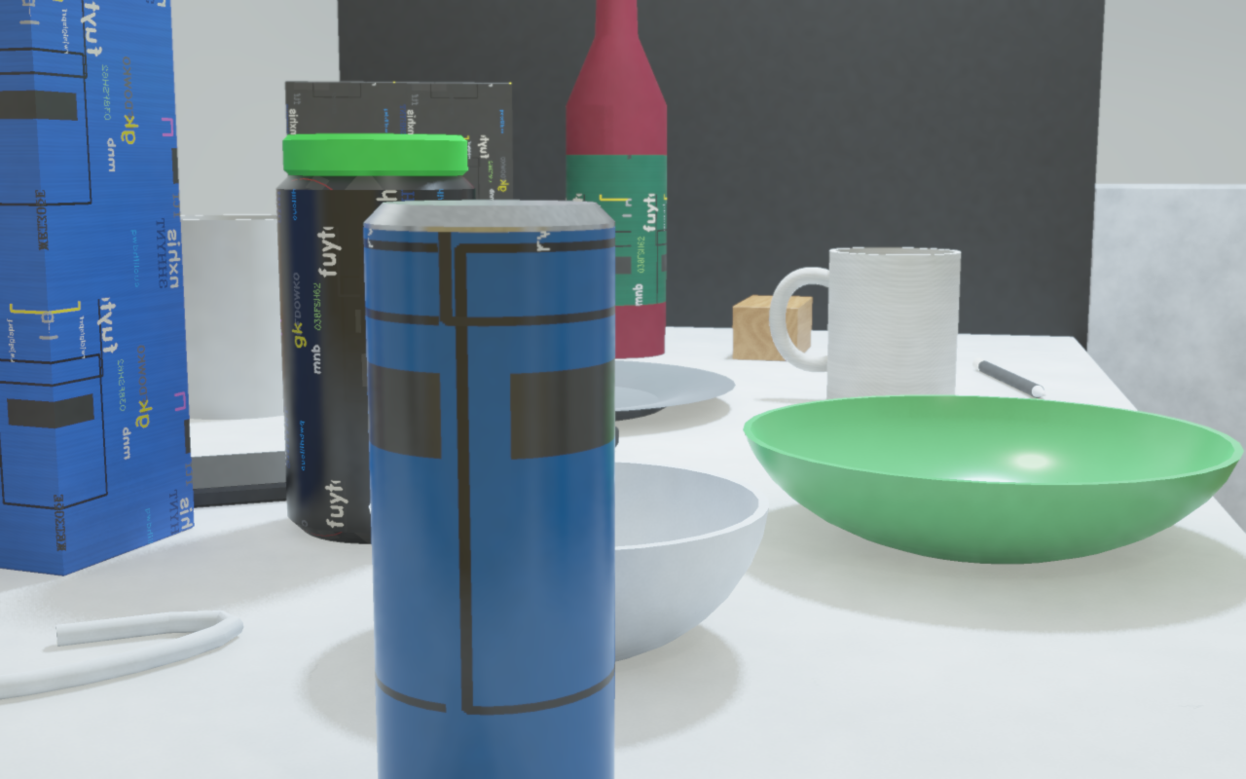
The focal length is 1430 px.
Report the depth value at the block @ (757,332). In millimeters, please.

1056

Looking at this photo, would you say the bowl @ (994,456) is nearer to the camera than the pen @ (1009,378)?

Yes.

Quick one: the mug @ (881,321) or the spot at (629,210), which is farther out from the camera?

spot at (629,210)

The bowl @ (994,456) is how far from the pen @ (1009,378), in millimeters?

323

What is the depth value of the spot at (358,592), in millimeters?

482

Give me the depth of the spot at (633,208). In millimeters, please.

1052

